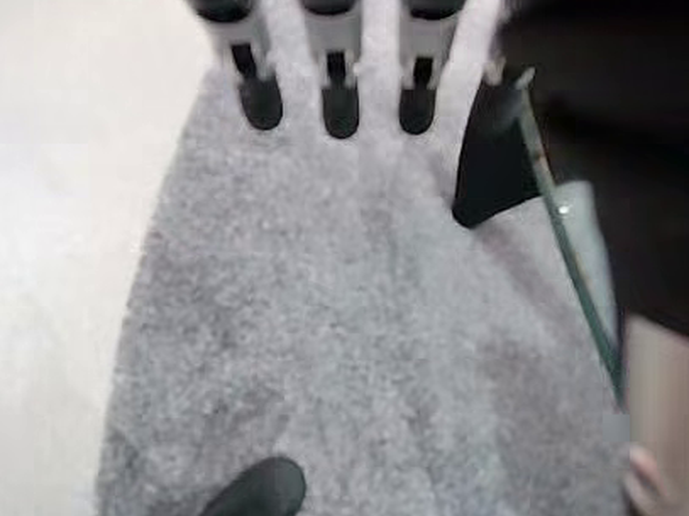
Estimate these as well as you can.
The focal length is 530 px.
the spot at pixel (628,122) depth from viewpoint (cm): 5
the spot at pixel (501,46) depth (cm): 6
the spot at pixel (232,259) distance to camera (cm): 67
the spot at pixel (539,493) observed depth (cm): 60
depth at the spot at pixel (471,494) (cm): 59
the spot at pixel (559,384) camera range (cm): 65
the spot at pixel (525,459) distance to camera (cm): 61
